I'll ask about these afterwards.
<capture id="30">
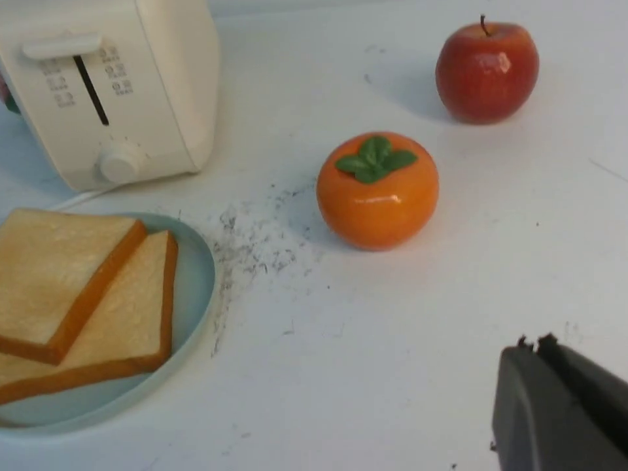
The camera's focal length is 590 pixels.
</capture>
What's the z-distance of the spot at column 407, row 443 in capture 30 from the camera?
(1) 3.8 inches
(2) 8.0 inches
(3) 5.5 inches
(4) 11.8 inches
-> 4
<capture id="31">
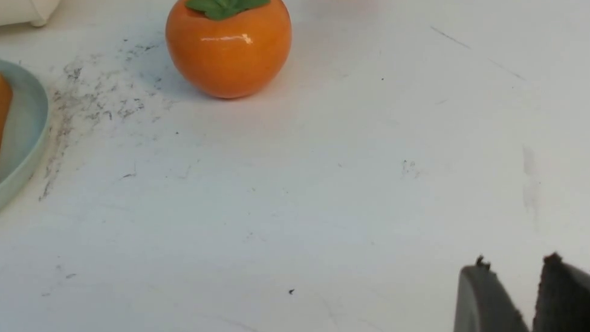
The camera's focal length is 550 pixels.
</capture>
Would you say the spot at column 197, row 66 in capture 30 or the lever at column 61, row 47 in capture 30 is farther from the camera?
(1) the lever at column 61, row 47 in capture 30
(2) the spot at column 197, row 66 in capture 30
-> 2
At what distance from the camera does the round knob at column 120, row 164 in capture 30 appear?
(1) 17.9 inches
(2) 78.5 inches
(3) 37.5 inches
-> 1
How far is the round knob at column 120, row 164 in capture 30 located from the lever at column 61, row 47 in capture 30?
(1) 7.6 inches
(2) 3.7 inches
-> 2
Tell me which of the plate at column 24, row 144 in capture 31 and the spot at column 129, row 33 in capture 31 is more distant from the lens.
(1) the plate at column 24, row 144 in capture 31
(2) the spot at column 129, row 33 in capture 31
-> 2
